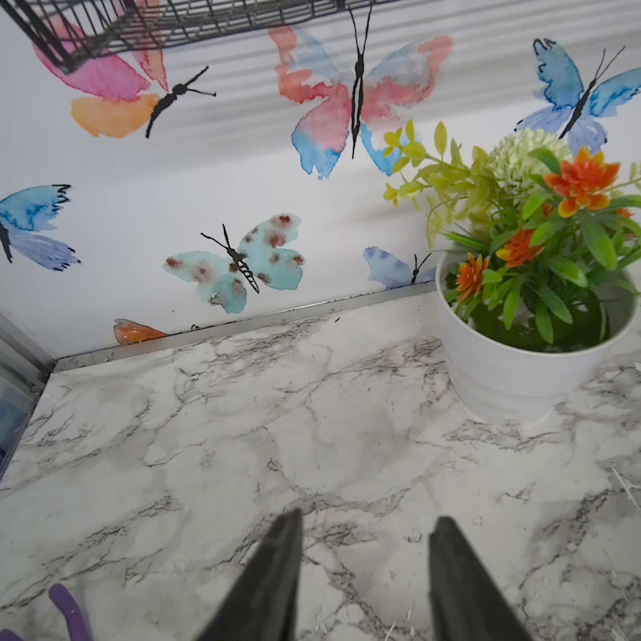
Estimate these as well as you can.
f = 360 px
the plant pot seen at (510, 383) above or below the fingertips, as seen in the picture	above
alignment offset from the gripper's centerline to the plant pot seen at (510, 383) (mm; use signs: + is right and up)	[+99, -51]
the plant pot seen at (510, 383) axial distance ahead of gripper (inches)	5.3
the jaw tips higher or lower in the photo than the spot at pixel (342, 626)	higher
